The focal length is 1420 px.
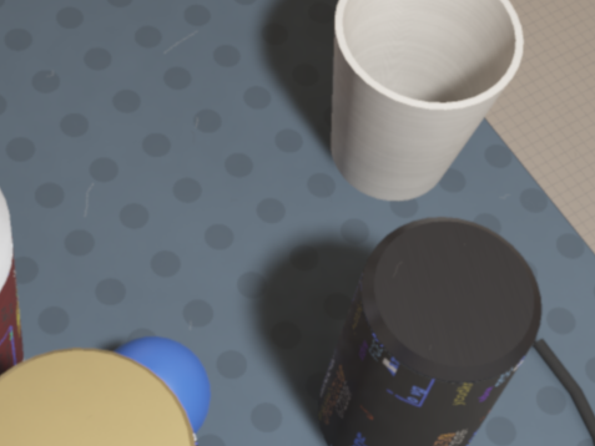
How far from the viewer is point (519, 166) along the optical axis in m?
0.69

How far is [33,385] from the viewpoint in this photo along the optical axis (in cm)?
46.5

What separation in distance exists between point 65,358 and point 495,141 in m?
0.29

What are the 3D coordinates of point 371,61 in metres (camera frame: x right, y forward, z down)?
(0.034, 0.662, -0.075)

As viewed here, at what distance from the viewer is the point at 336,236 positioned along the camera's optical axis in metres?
0.66

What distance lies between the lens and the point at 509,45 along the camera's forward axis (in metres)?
0.61

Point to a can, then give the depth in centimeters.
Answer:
(427, 350), 49.6 centimeters

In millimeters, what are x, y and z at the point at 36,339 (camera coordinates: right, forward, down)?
(-112, 611, 50)

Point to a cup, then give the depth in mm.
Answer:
(419,56), 663 mm

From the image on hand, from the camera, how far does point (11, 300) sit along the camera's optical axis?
0.53 m

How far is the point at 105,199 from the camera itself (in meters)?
0.65

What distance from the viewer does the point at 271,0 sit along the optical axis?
0.72m

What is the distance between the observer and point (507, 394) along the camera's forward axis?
0.63m
